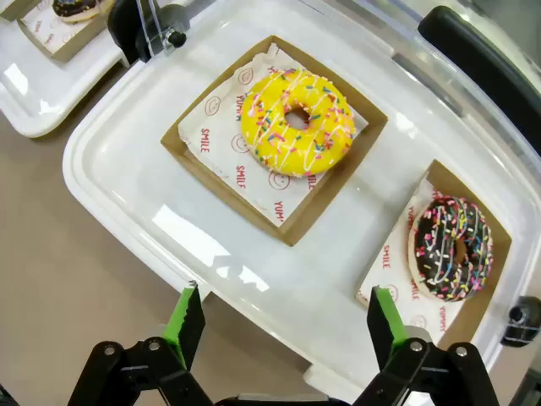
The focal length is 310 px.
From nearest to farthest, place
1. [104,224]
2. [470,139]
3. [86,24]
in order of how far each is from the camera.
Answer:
[104,224] → [86,24] → [470,139]

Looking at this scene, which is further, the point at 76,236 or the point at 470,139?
the point at 470,139

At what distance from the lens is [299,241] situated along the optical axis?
0.254 metres

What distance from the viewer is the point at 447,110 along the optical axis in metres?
0.288

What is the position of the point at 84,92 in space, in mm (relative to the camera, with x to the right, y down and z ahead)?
(-176, -112, 238)

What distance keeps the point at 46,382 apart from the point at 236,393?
196 millimetres

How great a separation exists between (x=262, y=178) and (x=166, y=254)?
3.95 inches

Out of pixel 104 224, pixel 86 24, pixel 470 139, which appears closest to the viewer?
pixel 104 224

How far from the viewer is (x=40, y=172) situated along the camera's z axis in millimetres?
242

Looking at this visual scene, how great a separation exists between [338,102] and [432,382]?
216mm

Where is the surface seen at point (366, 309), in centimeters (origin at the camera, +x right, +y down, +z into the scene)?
(8.3, 8.7, 25.1)

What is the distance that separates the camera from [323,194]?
0.815 feet

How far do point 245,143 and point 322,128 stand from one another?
0.067 metres

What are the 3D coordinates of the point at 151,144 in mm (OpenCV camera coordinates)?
(-105, -58, 250)

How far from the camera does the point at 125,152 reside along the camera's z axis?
0.246m

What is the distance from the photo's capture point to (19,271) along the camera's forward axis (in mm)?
225

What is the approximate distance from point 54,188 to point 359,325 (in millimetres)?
310

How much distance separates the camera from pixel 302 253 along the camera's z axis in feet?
0.827

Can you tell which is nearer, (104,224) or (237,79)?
(104,224)

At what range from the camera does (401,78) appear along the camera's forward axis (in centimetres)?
29.1

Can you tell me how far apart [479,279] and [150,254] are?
0.925 ft

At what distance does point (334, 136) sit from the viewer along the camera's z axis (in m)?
0.235

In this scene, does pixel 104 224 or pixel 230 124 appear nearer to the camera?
pixel 104 224
